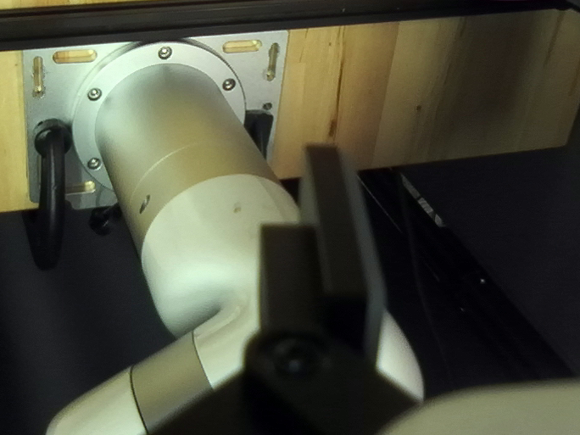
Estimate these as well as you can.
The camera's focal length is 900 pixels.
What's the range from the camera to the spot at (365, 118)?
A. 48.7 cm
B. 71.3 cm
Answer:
B
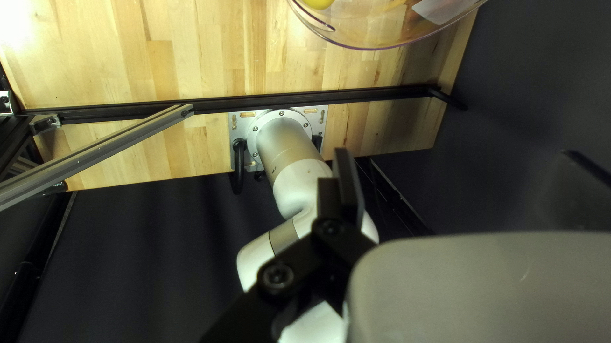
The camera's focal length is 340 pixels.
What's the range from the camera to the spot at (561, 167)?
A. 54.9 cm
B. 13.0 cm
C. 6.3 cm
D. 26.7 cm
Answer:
B
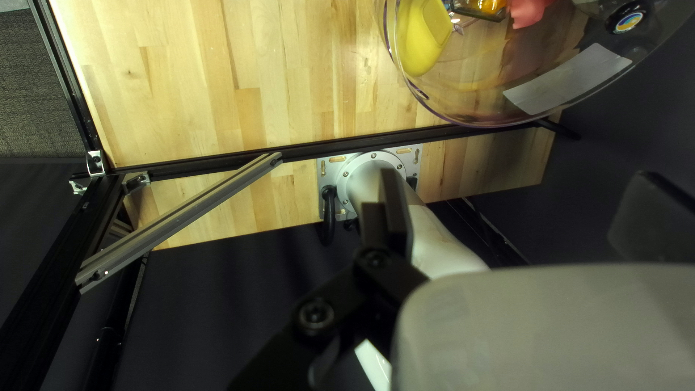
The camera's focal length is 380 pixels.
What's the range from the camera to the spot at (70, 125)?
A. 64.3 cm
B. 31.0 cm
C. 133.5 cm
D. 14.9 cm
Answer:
C
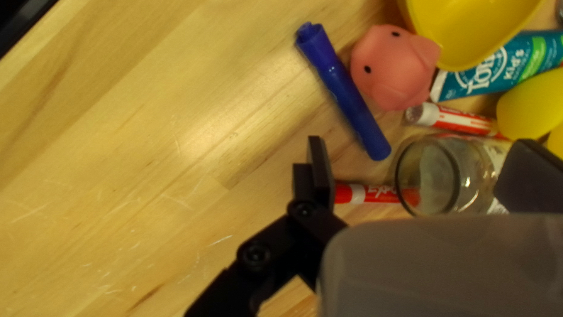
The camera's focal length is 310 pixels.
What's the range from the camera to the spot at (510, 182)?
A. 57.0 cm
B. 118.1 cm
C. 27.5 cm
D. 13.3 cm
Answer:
D
